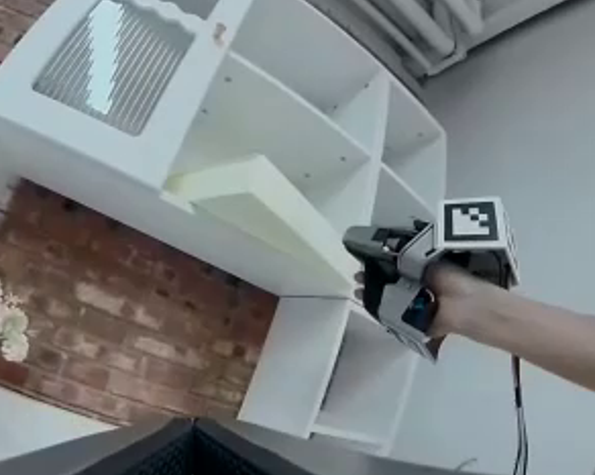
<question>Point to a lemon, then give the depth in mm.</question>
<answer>I don't see a lemon.</answer>
<question>The point at 210,111 closer than 1000 mm to the lens?</question>
<answer>Yes.</answer>
<question>Find any board. Give the pixel, then the depth in mm.</question>
<answer>261,198, 390 mm</answer>
